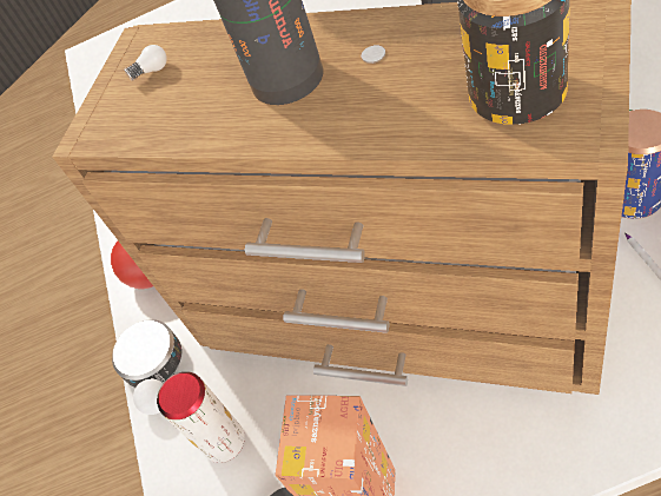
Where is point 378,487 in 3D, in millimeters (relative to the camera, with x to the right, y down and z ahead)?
(45, 223, 685)

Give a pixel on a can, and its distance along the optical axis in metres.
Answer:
[200,416], 0.734 metres

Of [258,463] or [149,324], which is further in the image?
[149,324]

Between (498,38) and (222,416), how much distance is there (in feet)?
1.607

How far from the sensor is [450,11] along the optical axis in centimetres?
62.2

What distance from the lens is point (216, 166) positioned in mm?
595

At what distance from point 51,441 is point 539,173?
1770mm

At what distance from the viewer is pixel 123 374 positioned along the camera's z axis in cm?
88.5

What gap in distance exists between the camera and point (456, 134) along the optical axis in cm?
53.9

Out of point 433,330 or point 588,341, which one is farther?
point 433,330

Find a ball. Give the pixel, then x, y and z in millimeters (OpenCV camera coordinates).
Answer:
(147, 396), at (-217, 176, 851)

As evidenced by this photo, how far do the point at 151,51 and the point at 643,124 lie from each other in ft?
1.729

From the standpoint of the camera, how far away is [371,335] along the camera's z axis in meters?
0.758

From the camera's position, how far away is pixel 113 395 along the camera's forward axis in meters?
1.967

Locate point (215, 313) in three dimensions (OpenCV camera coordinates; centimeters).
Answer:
(-12.9, 7.4, 80.8)

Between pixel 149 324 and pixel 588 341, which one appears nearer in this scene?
pixel 588 341

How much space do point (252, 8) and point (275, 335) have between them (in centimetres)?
39.6

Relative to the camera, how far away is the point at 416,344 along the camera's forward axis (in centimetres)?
75.2

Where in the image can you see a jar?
(515, 37)

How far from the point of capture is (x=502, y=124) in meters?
0.535
